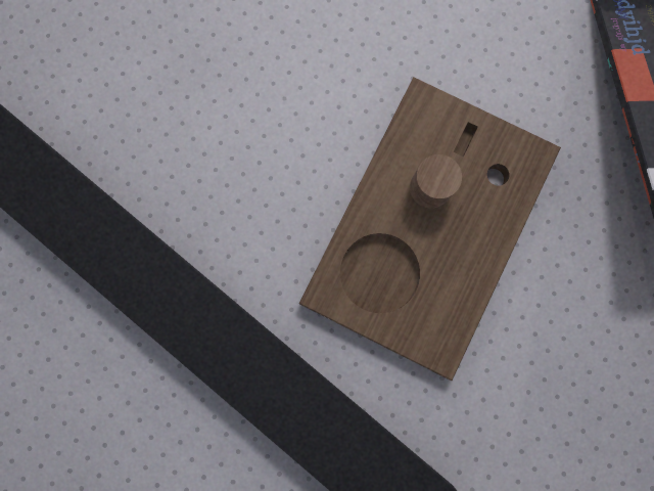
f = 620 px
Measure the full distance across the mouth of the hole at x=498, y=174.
1.0 centimeters

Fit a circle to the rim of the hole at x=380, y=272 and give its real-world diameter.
3.4 centimeters

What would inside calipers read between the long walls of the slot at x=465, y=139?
0.5 centimeters

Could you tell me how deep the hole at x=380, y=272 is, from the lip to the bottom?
0.6 centimeters

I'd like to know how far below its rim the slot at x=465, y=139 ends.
0.6 centimeters

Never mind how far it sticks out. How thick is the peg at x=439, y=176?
1.8 centimeters

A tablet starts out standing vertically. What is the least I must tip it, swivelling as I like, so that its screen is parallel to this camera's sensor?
83 deg

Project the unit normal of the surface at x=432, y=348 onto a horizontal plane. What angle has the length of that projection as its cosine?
90 deg

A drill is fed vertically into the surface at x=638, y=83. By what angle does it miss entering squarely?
18 deg

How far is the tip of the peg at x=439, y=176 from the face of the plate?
2.0 centimeters

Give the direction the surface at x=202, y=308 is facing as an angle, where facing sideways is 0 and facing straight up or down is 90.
90 deg

